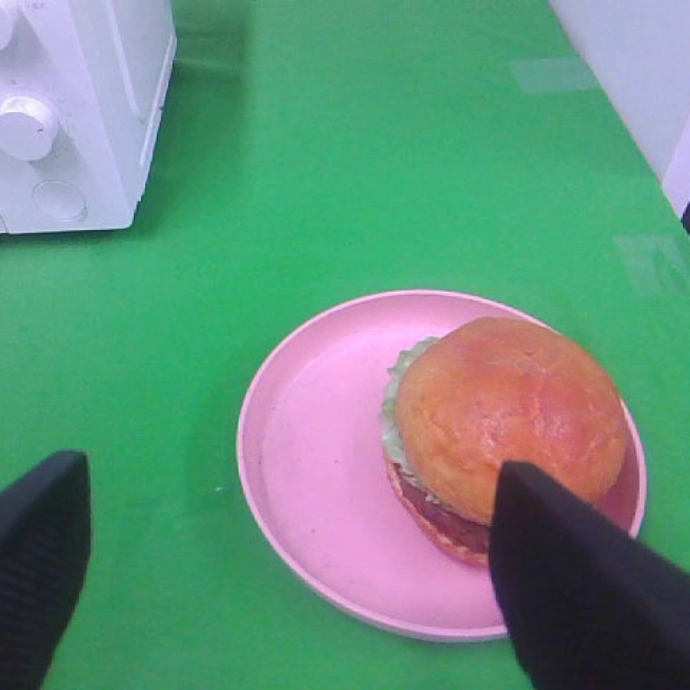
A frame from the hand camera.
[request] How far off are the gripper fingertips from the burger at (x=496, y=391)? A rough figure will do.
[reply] 0.21 metres
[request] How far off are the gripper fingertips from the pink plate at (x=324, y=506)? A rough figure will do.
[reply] 0.27 metres
